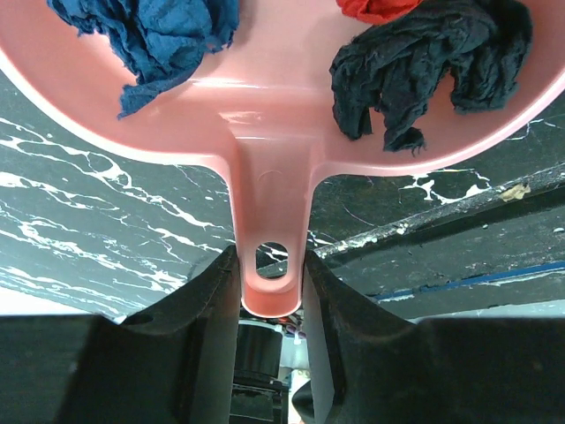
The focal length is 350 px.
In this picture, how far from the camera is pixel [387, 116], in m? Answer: The camera is 0.099m from pixel [387, 116].
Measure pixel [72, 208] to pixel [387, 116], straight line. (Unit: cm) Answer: Estimated: 21.4cm.
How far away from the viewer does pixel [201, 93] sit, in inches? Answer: The depth is 4.6in.
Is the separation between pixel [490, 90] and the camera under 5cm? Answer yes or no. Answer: no
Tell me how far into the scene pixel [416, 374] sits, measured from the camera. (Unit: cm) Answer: 3.5cm from the camera.
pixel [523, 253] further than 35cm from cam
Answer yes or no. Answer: no
